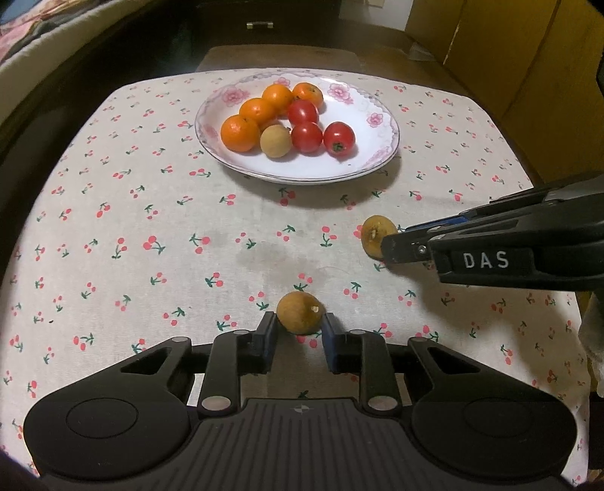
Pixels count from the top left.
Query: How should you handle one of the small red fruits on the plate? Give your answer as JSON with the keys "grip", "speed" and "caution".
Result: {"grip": "light, around the sides", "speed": "slow", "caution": "avoid squeezing, as the skin could split"}
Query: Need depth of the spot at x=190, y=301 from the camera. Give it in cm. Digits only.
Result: 17.6
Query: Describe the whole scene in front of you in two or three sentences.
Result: A table covered with a pale cloth printed with small red cherries holds a white plate with a pink floral rim, carrying orange fruits, red tomatoes and a brownish round item. Two more brownish round items are off the plate, one by the tips of your black gripper and the other by a second black gripper marked "DAS" on the right. There is wooden furniture in the background.
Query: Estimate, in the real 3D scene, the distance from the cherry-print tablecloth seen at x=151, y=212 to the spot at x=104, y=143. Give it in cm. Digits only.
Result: 14.2
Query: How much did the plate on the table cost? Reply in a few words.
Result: Can't tell from the photo.
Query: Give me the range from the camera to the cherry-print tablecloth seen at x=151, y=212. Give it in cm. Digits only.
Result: 20.5
